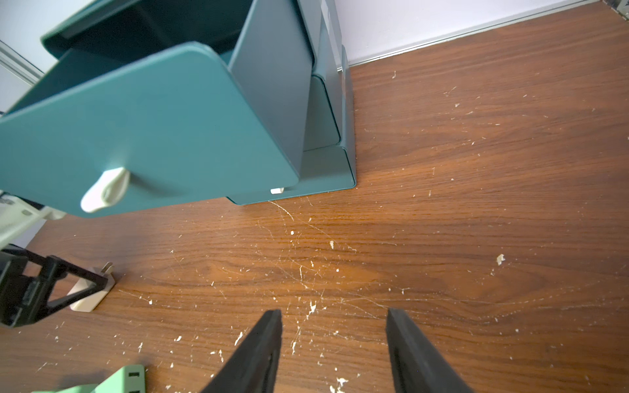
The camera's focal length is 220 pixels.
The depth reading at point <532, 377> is 16.2 centimetres.
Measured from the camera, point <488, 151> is 26.6 centimetres away.
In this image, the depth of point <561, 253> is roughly 19.4 centimetres.
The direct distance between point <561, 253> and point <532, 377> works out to 10.1 centimetres.
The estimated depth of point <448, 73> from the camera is 35.7 centimetres.
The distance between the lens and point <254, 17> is 9.1 centimetres.
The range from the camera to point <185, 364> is 25.1 centimetres.
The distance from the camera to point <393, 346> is 8.4 centimetres.
